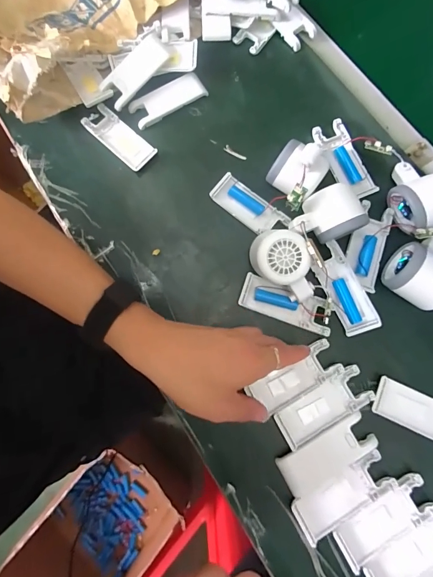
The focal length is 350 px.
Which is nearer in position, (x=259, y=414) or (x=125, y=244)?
(x=259, y=414)

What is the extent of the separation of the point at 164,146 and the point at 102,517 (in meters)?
1.146

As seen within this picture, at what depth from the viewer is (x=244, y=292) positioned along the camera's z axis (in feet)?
1.347

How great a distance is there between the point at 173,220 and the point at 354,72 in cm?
32.9

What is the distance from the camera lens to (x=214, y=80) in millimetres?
438

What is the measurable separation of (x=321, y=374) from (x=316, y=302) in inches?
3.03

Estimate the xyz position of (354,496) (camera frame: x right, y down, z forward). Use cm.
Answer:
(13.8, 20.3, 40.9)

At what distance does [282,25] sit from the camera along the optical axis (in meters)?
0.428

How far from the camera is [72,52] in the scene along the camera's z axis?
0.384 m

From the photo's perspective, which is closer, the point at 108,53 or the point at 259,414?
the point at 259,414

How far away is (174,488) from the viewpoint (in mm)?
953

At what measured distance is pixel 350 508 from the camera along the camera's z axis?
16.02 inches

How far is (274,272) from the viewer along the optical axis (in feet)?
1.212

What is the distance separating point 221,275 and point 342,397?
0.184 meters

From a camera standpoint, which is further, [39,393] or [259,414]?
[39,393]

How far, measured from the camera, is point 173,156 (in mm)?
429

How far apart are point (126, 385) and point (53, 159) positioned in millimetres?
315

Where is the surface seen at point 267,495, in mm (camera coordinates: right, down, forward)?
(51, 207, 414)

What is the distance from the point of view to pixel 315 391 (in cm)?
41.5

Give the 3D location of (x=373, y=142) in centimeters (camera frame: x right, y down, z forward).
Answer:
(18.8, -18.0, 40.6)

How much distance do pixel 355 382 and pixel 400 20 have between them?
2.272 ft
